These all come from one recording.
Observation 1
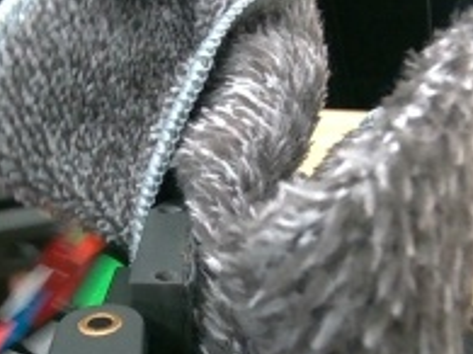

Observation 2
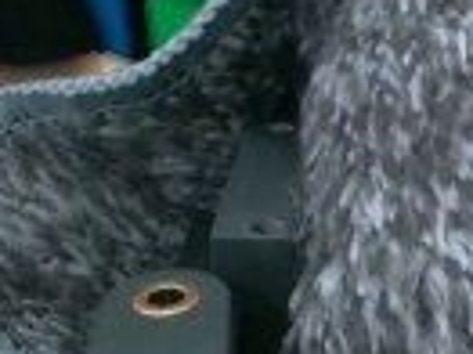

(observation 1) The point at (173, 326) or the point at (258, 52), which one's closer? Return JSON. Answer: {"estimate": "point at (173, 326)"}
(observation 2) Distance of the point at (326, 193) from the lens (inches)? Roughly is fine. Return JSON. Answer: {"estimate_in": 3}
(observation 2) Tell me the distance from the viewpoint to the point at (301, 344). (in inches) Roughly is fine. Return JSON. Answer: {"estimate_in": 3}
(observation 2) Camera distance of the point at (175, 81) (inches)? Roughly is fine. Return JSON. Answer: {"estimate_in": 4}
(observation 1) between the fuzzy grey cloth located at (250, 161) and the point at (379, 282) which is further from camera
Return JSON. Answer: {"estimate": "fuzzy grey cloth located at (250, 161)"}
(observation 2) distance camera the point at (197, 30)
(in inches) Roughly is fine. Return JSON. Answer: {"estimate_in": 4}
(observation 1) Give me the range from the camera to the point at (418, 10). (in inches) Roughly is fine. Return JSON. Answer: {"estimate_in": 53}
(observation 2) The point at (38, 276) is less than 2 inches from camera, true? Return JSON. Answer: {"estimate": false}
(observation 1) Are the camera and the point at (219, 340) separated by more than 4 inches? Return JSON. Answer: {"estimate": false}
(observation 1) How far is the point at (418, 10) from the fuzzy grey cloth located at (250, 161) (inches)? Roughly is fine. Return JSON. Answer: {"estimate_in": 55}
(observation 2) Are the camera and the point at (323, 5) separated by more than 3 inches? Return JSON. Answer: {"estimate": true}
